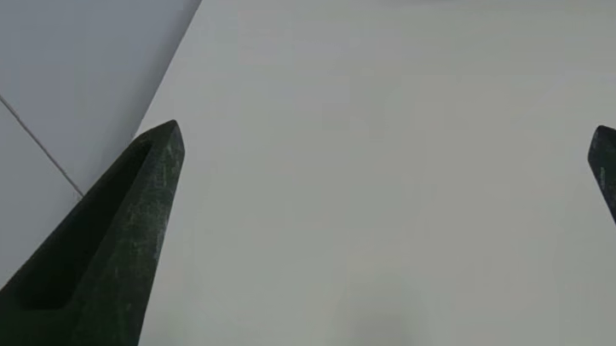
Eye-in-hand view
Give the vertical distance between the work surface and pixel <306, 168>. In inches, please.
0.0
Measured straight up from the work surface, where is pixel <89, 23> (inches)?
3.0
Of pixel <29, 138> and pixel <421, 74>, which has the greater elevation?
pixel <29, 138>
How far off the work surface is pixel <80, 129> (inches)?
1.4
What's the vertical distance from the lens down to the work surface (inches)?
9.4
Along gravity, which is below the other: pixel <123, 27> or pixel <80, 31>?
pixel <123, 27>
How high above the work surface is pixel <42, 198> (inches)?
1.3
